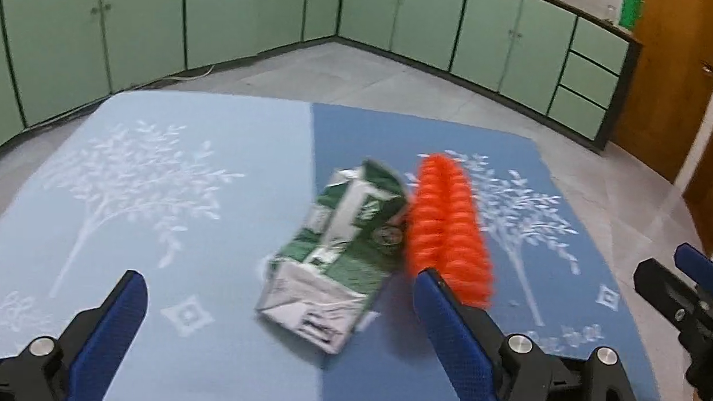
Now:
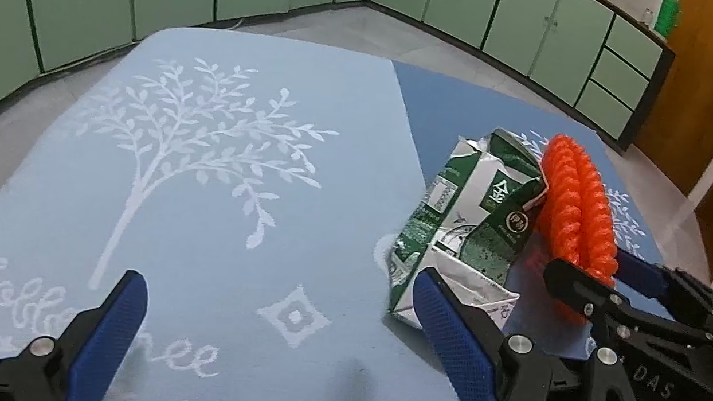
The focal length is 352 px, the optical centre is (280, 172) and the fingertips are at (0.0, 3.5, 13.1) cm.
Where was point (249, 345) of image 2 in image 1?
[153, 336]
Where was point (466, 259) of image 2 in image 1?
[336, 270]
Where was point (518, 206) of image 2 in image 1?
[384, 222]
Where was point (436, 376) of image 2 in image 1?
[299, 363]
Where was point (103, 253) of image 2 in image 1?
[59, 275]
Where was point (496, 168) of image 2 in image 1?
[365, 191]
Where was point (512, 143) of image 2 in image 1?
[383, 168]
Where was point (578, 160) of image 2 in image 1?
[443, 176]
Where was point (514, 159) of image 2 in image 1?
[384, 181]
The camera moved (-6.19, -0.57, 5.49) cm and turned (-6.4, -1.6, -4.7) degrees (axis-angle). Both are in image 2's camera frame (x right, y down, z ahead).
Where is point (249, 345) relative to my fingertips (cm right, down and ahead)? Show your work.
In image 1: (153, 336)
Lens distortion: too large to triangulate
Estimated depth ≈ 13.4 cm
Right of the camera ≈ -1.3 cm
Down from the camera ≈ 7.2 cm
Offset = (right, down, depth) − fingertips = (-1.3, 7.2, 13.4) − (0.0, 3.5, 13.1) = (-1.3, 3.7, 0.3) cm
Between the fingers? no
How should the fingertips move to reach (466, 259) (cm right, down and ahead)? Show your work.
In image 1: (336, 270)
Lens distortion: too large to triangulate
Estimated depth ≈ 16.6 cm
Right of the camera ≈ 10.0 cm
Down from the camera ≈ 4.7 cm
Offset = (right, down, depth) − fingertips = (10.0, 4.7, 16.6) − (0.0, 3.5, 13.1) = (10.0, 1.2, 3.5) cm
Between the fingers? no
